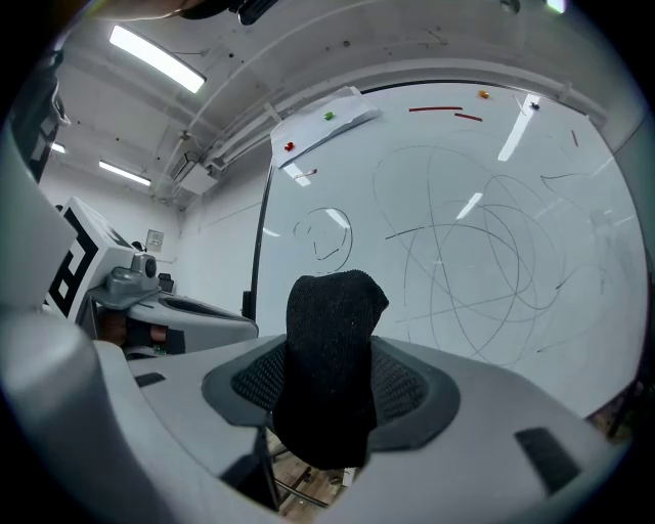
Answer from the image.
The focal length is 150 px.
(1) Range to pixel [317, 119]? Reply in plain English.
Solution: Roughly 36.1 centimeters.
(2) In terms of distance from the camera, by what margin does pixel [213, 273] exceed pixel [437, 169]? Reply in plain English.
Solution: Roughly 178.8 centimeters farther from the camera.
(3) what is distance of pixel [373, 239] to the camera
Reply in plain English.
Solution: Close to 24.4 centimeters.
(4) I wonder if pixel [374, 169] is further away from the camera than pixel [193, 224]. (Y/N)
Solution: N
(5) If I'm looking through this camera, how far away is pixel [216, 193]? Reply in plain English.
Solution: Close to 246.5 centimeters.
